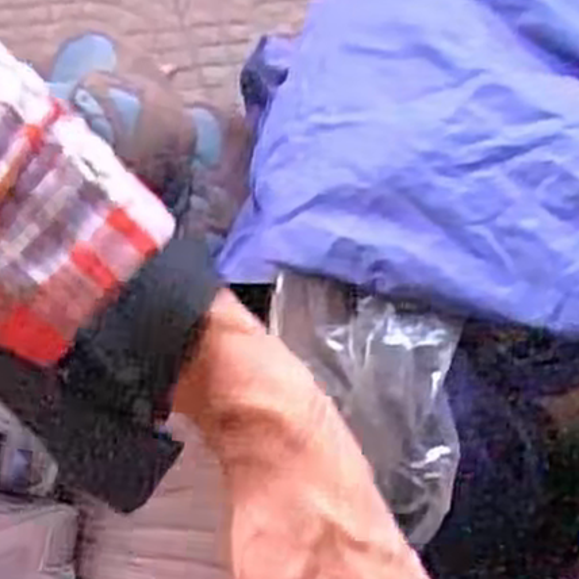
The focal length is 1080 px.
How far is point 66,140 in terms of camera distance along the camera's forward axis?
31.5 centimetres

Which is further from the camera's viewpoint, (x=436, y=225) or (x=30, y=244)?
(x=436, y=225)

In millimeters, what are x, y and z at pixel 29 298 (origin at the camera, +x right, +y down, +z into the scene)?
(-79, 3, 320)

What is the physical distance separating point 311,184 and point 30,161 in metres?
0.390

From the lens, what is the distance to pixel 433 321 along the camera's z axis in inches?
25.81

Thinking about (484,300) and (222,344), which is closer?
(222,344)

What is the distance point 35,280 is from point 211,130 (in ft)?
1.869

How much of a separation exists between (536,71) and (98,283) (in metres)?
0.475

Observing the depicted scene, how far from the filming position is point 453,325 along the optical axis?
65.7 cm

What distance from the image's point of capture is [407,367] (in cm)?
64.9

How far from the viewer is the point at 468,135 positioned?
678 mm

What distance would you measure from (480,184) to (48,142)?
404 millimetres

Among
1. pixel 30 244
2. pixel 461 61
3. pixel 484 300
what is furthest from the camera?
pixel 461 61

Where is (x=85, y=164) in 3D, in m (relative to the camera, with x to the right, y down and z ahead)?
(-0.060, -0.036, 0.315)

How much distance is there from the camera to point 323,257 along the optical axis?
2.163 ft

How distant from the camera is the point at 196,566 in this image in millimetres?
681

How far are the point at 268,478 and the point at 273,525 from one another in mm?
14

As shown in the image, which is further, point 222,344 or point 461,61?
point 461,61

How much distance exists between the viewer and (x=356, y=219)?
2.177ft

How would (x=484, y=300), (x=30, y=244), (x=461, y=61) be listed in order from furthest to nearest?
1. (x=461, y=61)
2. (x=484, y=300)
3. (x=30, y=244)

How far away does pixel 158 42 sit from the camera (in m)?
1.399

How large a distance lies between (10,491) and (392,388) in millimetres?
247

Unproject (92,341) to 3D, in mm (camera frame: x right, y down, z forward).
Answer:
(-63, 17, 339)
